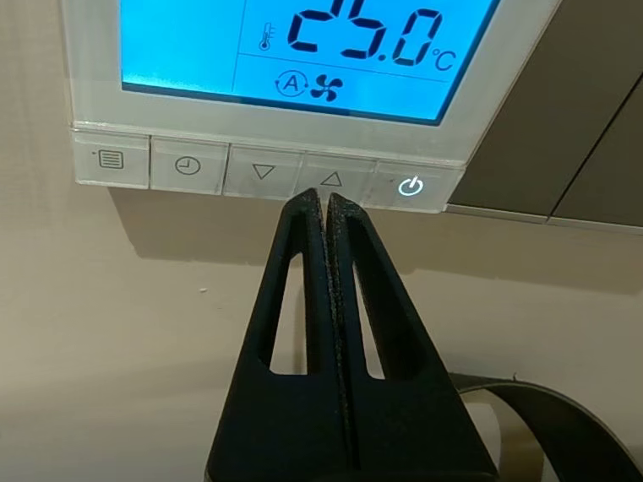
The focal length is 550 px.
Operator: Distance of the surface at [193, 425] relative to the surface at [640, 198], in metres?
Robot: approx. 0.20 m
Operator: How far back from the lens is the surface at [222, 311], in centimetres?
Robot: approx. 18 cm
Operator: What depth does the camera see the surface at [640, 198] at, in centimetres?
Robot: approx. 14 cm
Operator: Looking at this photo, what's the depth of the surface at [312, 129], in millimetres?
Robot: approx. 112 mm
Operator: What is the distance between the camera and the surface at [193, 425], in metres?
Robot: approx. 0.25 m
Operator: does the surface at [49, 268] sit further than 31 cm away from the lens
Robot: no
